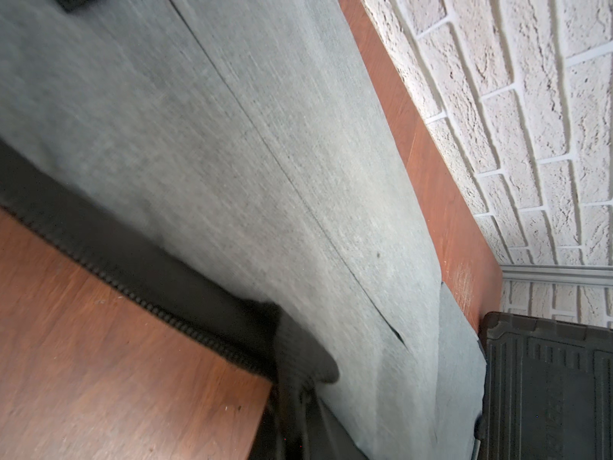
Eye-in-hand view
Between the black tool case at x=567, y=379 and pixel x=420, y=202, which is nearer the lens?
pixel x=420, y=202
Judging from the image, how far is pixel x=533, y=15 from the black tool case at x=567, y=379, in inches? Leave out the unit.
22.5
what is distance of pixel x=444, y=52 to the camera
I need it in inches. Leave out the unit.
14.7
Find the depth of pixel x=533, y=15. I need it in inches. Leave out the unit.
12.5
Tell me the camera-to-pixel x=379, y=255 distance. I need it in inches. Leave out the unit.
10.3
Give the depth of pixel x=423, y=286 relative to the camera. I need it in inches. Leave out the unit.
13.2
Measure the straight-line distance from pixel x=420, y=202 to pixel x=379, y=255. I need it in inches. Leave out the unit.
7.9
